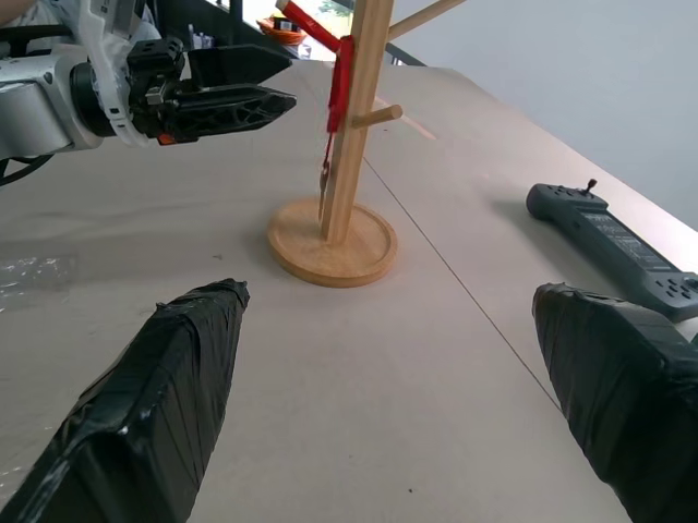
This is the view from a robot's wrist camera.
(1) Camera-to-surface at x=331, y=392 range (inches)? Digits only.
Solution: 11.2
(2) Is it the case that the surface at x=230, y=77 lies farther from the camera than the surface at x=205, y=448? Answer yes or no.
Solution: Yes
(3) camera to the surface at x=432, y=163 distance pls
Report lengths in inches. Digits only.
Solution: 22.8
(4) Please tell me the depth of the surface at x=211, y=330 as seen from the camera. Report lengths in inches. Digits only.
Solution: 3.1
